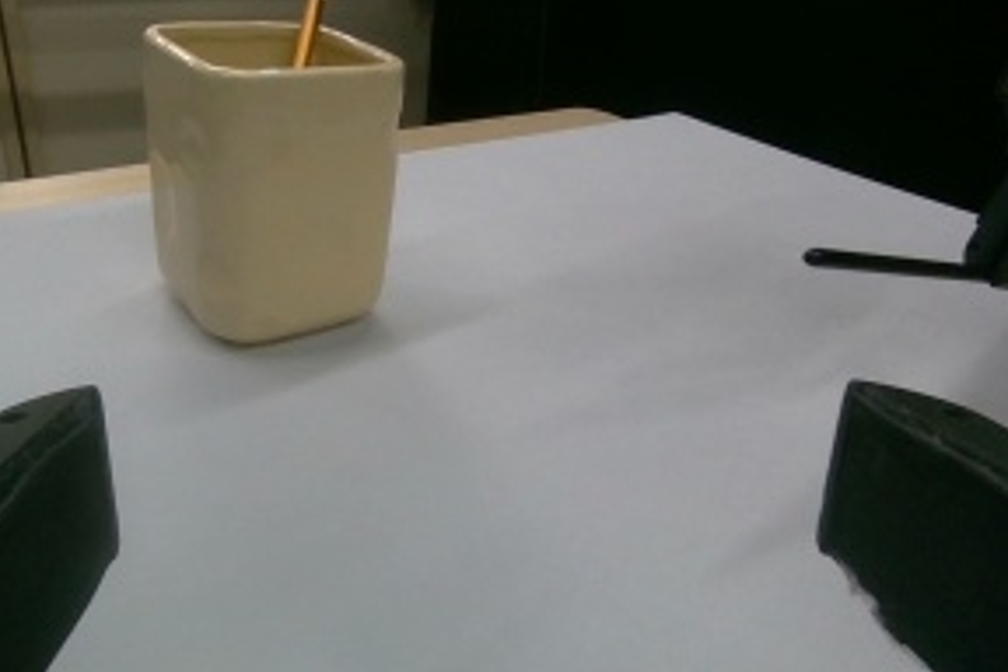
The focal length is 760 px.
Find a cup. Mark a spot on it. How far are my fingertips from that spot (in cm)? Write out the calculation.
Where the fingertips would meet: at (458, 414), depth: about 11.4 cm
Cup: at (274, 183), depth: about 26.9 cm
Forward = object depth - fingertip depth = 26.9 - 11.4 = 15.5 cm
Right of the fingertips: about -5.2 cm
Down from the fingertips: about -7.1 cm
Straight-line distance = sqrt(forward^2 + right^2 + down^2) = sqrt(15.5^2 + (-5.2)^2 + (-7.1)^2) = 17.8 cm
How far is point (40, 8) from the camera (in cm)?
129.6
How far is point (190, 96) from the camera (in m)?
0.257
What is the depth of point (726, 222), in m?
0.484
